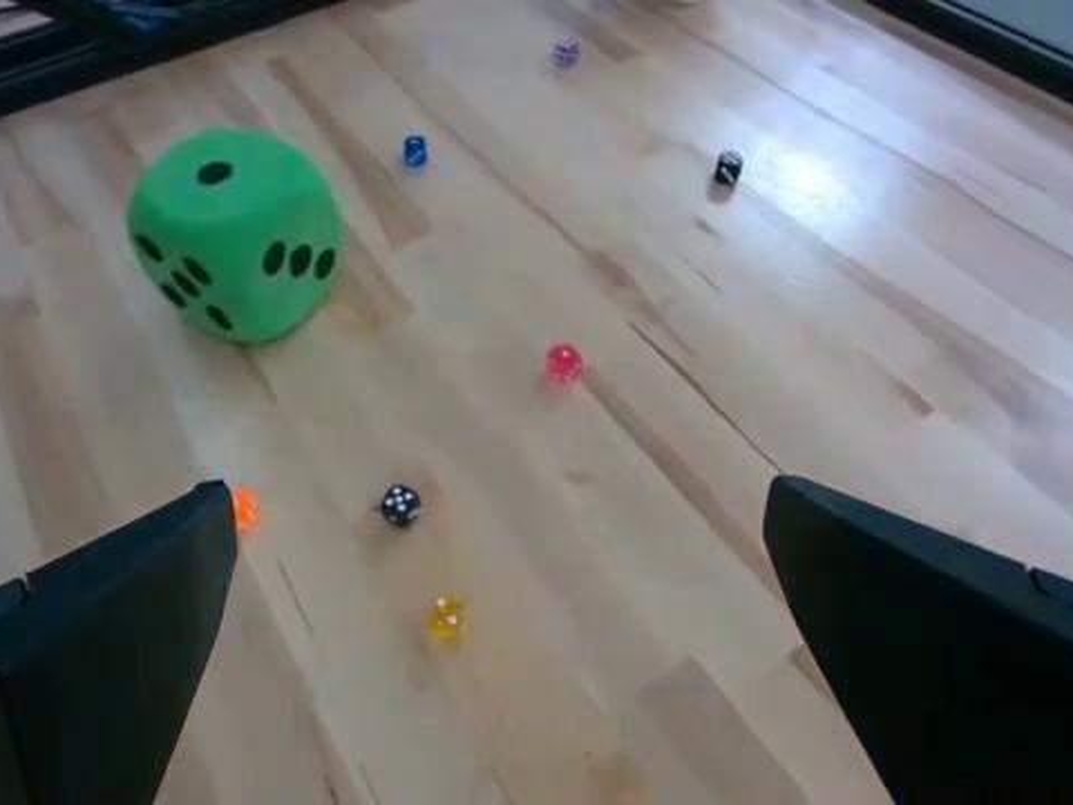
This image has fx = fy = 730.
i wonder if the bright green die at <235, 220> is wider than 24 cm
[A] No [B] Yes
[A]
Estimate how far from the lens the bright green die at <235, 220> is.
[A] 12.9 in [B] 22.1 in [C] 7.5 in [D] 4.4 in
[A]
